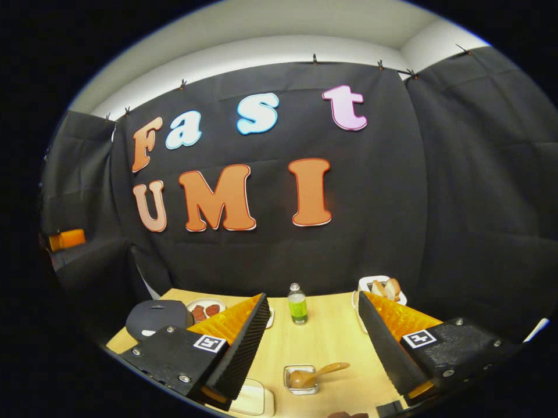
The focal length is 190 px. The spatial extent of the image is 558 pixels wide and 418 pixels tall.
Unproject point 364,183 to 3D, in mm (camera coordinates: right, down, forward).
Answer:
(353, -123, 713)

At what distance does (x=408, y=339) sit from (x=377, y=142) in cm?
83.3

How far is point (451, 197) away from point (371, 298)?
76.4cm

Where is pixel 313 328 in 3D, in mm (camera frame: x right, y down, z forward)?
(100, 487, 527)

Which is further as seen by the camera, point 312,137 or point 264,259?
point 264,259

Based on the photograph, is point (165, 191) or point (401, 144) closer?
point (401, 144)

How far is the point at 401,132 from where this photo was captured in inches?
25.77

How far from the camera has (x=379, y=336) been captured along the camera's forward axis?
74 millimetres

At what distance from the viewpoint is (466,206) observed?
0.442 metres

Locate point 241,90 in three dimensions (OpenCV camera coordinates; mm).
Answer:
(-213, -649, 724)

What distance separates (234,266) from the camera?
844 mm

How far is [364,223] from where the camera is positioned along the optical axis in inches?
28.94

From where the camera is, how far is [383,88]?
0.638 meters

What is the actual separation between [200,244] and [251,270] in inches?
11.56

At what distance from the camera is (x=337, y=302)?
2.205 feet

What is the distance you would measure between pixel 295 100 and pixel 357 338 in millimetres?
1083

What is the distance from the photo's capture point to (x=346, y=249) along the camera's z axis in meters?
0.761

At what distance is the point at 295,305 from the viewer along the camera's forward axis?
545 mm

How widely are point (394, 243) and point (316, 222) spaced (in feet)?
1.301

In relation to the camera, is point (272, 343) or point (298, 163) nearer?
point (272, 343)

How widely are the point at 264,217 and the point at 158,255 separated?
0.844 metres
